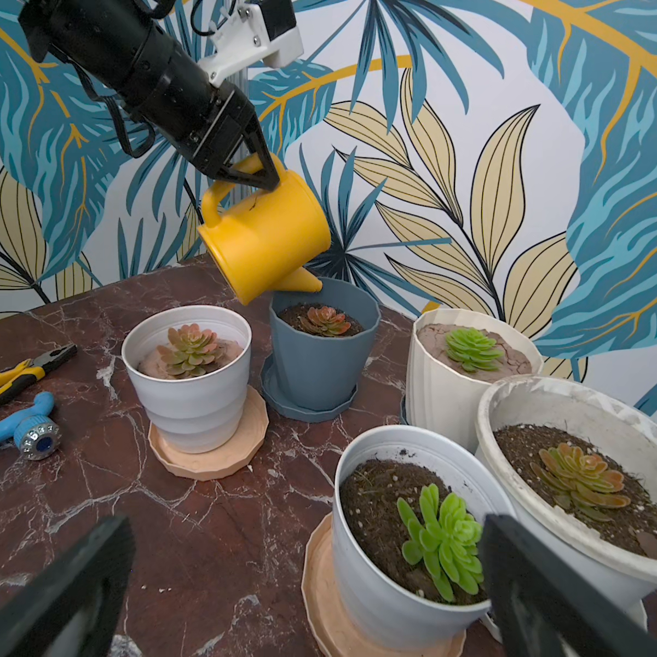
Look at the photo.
Relative to the gripper, the reddish rosette succulent is on the right.
Relative to the gripper, the faceted blue-grey pot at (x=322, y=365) is on the right.
From the fingertips, the distance to the smooth yellow plastic watering can comes to 28.8 centimeters.
The along-axis distance from the fingertips to the reddish rosette succulent works out to 34.5 centimeters.
